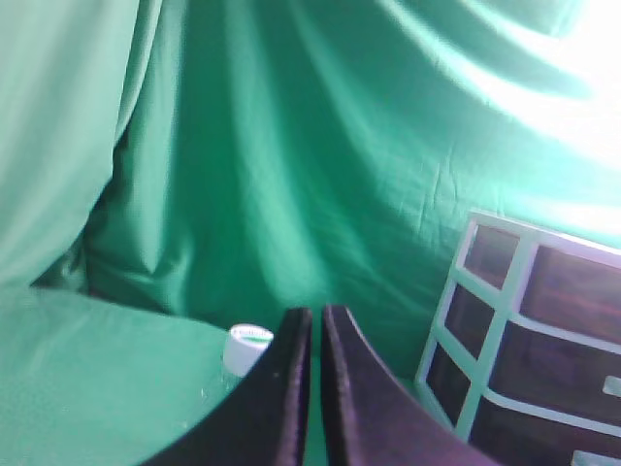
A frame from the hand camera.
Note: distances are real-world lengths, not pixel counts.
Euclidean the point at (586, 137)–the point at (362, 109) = 28 cm
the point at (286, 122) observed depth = 59 cm
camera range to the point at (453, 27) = 56 cm
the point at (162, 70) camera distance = 56 cm
